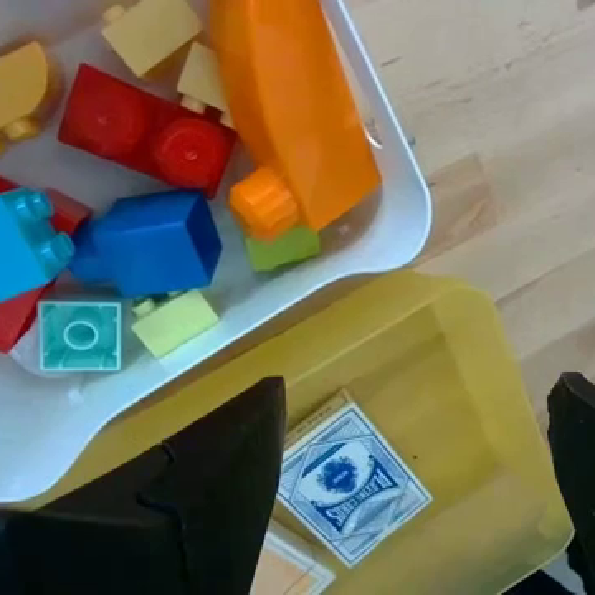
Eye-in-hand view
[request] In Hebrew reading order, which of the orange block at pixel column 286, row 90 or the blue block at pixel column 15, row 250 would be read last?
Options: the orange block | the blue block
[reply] the blue block
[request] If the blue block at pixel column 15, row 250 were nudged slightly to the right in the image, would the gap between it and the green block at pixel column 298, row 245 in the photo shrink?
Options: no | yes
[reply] yes
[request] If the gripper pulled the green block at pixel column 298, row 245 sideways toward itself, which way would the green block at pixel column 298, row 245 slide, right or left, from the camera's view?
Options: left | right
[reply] right
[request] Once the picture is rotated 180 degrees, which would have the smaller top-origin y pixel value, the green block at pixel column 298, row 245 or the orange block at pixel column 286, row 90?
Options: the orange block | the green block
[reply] the green block
